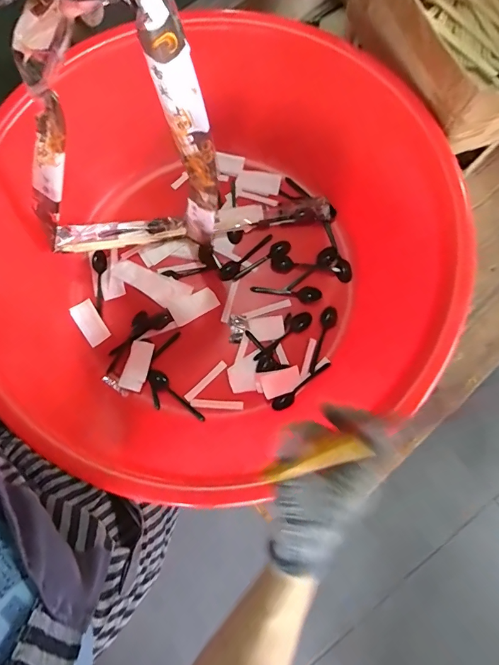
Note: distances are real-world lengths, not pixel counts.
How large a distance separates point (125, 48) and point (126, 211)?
0.264 m

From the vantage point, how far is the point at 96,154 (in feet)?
2.272

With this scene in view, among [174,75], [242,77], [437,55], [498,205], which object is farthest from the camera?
[498,205]

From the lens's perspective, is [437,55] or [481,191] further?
[481,191]

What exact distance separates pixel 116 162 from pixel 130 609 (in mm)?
701

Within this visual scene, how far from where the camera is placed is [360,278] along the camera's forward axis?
2.262 ft

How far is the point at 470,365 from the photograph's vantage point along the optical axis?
732 millimetres

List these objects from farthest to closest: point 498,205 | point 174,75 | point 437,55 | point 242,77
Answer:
point 498,205 > point 242,77 > point 437,55 > point 174,75

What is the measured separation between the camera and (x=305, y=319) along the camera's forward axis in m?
0.699

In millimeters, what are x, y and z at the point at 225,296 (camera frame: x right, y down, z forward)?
(-44, -65, 715)

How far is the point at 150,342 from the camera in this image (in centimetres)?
69.2

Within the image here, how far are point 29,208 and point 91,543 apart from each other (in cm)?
58.6

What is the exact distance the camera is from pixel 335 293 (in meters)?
0.726

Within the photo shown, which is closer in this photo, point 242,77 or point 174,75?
point 174,75

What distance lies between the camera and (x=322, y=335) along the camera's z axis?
71.0 centimetres

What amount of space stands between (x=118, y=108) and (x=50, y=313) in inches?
15.21

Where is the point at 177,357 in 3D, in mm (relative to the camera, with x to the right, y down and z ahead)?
(-127, 44, 691)

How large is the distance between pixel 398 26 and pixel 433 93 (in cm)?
11.5

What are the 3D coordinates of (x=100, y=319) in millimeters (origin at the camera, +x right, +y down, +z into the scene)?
(-273, -23, 705)

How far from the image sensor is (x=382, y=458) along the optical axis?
2.250 feet

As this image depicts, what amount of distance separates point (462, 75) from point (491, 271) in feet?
1.216

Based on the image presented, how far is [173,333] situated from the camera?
697mm

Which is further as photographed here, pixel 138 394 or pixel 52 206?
pixel 138 394
